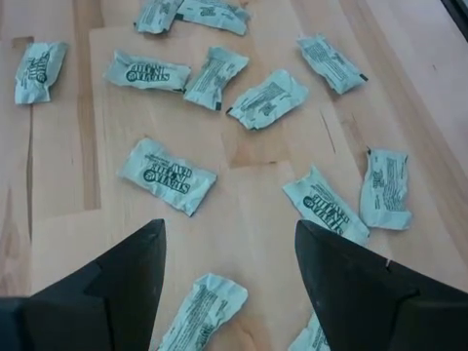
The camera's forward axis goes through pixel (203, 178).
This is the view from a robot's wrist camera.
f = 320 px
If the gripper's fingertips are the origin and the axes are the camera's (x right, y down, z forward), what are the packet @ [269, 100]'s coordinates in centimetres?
(3.9, -7.7, 12.6)

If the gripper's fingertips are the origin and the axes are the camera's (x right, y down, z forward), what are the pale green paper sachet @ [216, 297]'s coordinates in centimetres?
(-0.2, 5.0, 7.2)

